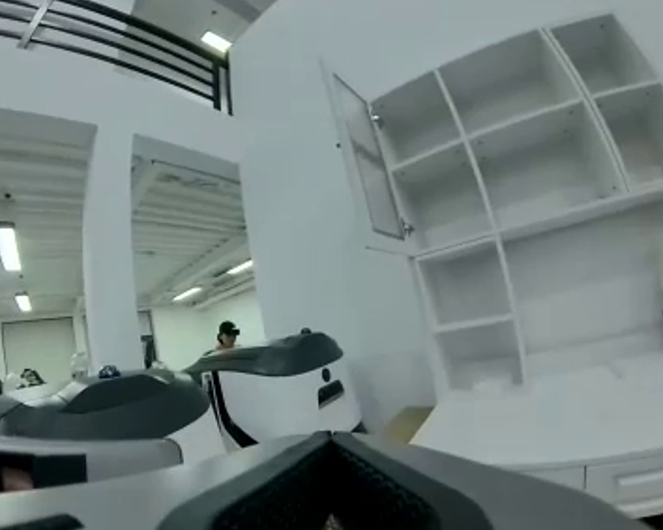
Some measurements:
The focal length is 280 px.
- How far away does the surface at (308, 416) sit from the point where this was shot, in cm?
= 89
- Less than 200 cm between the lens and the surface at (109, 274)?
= Yes
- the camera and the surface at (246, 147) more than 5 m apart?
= No
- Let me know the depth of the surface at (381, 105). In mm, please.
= 1125
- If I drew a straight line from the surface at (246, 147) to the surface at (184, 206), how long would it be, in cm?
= 143
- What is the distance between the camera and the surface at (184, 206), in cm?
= 306
